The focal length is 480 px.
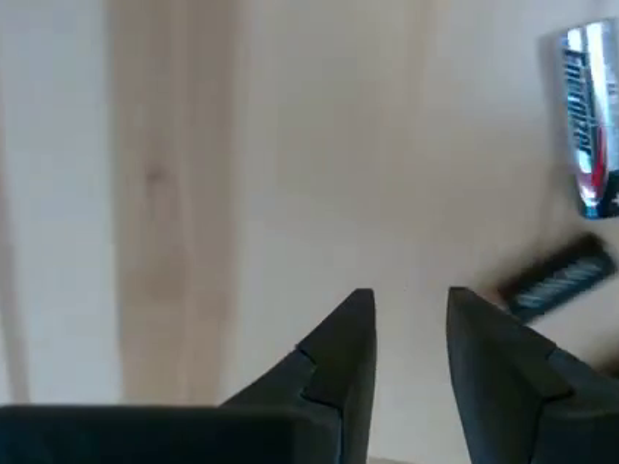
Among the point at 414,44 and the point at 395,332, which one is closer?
the point at 414,44

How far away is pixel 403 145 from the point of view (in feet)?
0.44

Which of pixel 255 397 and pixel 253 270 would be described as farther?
pixel 253 270

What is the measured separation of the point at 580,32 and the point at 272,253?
10.6 centimetres

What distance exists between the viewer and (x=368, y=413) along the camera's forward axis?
0.09 meters

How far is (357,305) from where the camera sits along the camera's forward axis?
0.312 feet

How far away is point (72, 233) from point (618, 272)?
0.562 feet

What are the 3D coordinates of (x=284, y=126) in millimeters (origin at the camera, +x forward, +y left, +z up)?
(138, 7, 30)

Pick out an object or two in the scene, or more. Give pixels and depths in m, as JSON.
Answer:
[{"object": "silver battery", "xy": [591, 122], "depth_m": 0.118}]

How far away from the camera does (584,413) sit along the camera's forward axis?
0.05 metres

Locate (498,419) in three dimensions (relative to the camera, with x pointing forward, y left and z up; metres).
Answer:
(0.071, -0.030, -0.029)

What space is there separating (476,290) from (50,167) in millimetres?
138

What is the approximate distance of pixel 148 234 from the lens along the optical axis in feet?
0.52

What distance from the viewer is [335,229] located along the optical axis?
144 millimetres

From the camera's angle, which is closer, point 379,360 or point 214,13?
point 214,13

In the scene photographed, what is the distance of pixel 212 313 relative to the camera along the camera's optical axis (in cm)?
16.2

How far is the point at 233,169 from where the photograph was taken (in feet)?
0.48

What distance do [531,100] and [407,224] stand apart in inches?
1.92
